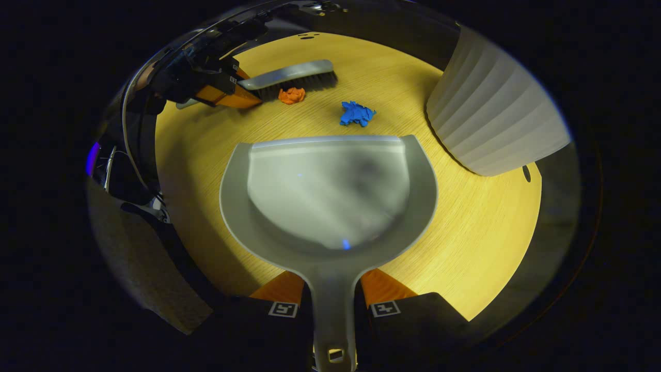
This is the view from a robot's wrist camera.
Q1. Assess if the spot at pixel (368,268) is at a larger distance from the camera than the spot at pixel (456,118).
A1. No.

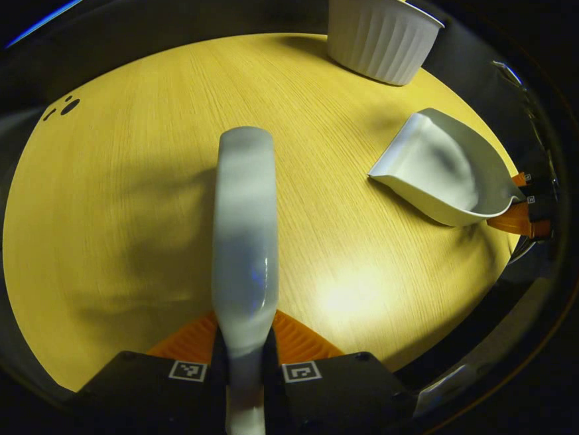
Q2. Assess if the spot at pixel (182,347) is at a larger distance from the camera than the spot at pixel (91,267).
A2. No.

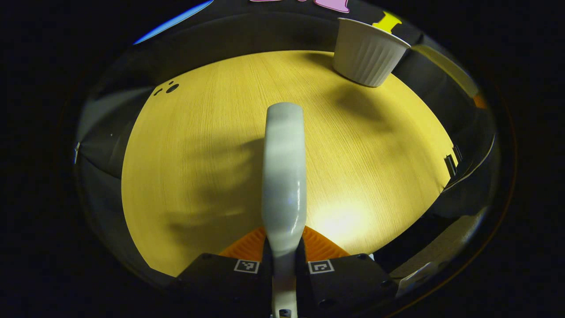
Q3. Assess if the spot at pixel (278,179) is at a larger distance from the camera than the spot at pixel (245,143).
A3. No.

